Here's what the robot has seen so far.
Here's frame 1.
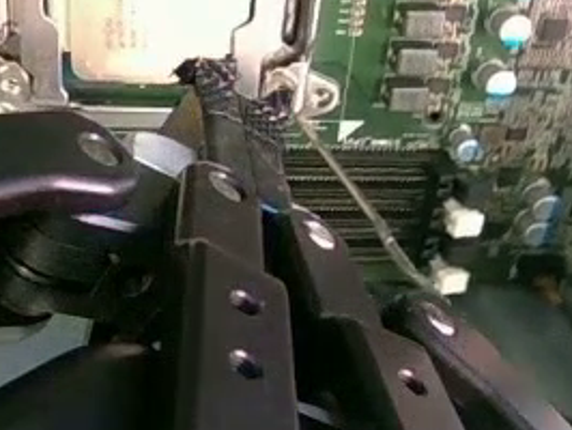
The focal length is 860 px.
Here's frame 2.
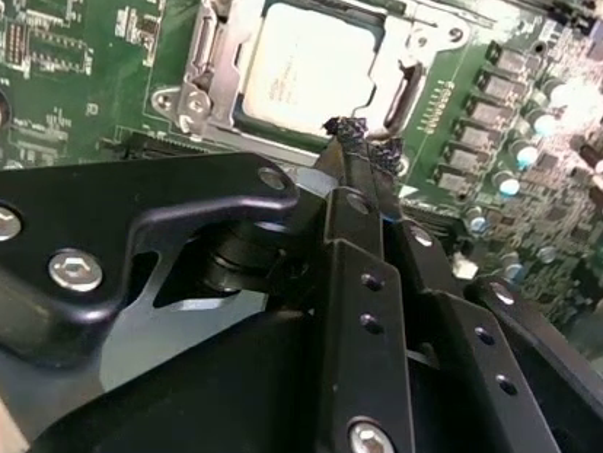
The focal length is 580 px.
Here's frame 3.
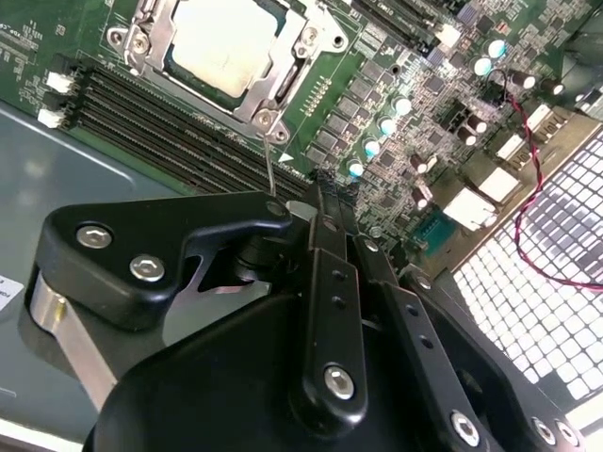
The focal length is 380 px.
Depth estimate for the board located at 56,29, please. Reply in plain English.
The board located at 56,29 appears at a camera distance of 0.182 metres.
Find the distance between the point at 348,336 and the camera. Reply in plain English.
The picture puts the point at 348,336 at a depth of 0.073 metres.
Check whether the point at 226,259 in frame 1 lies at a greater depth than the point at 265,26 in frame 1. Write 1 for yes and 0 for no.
0
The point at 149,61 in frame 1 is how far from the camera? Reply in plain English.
The point at 149,61 in frame 1 has a depth from the camera of 0.210 metres.
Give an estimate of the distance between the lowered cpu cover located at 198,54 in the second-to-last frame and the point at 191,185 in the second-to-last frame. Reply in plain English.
Measured in 3D, the distance from the lowered cpu cover located at 198,54 in the second-to-last frame to the point at 191,185 in the second-to-last frame is 0.115 metres.
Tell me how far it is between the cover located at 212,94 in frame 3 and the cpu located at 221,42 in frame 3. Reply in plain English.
The cover located at 212,94 in frame 3 and the cpu located at 221,42 in frame 3 sit about 0.026 metres from each other.
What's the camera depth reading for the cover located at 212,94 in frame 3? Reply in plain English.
The scene depth at the cover located at 212,94 in frame 3 is 0.192 metres.
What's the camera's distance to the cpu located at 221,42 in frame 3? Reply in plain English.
The camera is separated from the cpu located at 221,42 in frame 3 by 0.176 metres.
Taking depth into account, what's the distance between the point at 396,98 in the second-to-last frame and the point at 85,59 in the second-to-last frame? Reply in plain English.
The point at 85,59 in the second-to-last frame lies at a distance from the point at 396,98 in the second-to-last frame of about 0.114 metres.
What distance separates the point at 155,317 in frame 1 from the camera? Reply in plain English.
Seen from the camera, the point at 155,317 in frame 1 lies at a depth of 0.097 metres.
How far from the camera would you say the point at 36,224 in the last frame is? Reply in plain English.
Seen from the camera, the point at 36,224 in the last frame lies at a depth of 0.155 metres.
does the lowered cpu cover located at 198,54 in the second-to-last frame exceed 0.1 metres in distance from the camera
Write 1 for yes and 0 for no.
1
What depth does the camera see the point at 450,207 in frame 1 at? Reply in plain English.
The z-distance from the camera to the point at 450,207 in frame 1 is 0.241 metres.
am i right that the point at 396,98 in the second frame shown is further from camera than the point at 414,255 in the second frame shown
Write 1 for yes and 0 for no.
1
